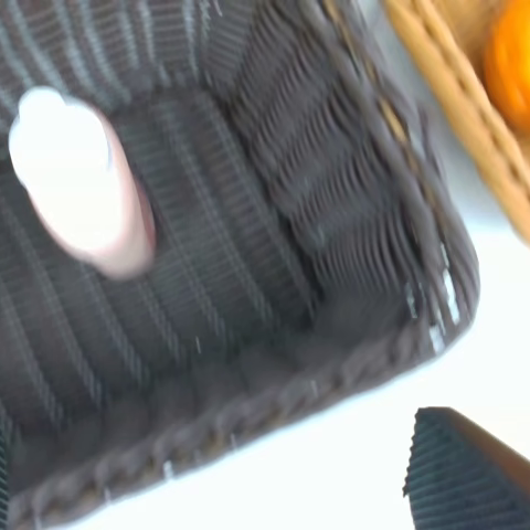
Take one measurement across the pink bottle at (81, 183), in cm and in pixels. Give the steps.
Actual size ≈ 3.2 cm
Edges: (34, 207), (126, 161)
Size in the image = √((126 − 34)² + (207 − 161)²) = 103 px
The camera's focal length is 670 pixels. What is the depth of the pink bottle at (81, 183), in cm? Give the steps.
Distance from the camera = focal length × actual size / size in the image = 670 × 3.2 / 103 = 20.8 cm
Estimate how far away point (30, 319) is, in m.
0.31
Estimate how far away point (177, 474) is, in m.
0.20
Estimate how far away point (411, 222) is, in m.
0.22
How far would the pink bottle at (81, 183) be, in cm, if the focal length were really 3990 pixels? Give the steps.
Distance from the camera = focal length × actual size / size in the image = 3990 × 3.2 / 103 = 124.0 cm
